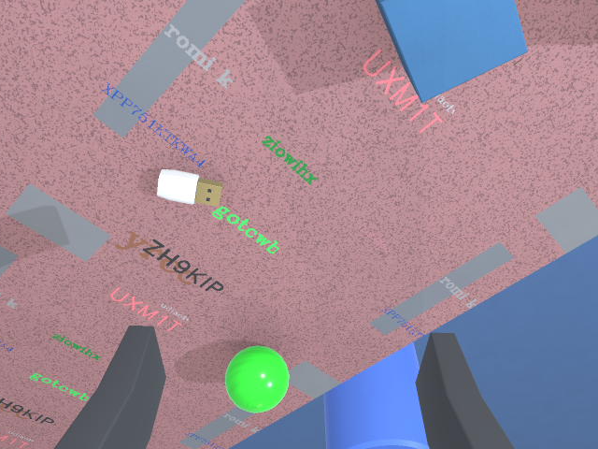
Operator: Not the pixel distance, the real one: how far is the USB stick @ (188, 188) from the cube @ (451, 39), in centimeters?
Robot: Roughly 13.3 cm in a straight line.
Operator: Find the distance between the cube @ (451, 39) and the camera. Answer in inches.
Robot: Somewhere near 6.4 in.
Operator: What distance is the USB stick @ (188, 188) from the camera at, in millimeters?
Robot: Its depth is about 233 mm.
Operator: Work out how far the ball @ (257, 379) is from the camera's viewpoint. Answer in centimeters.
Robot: It's 28.6 cm away.
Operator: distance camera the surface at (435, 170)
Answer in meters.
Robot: About 0.239 m.
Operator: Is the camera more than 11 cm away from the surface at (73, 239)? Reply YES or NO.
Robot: YES
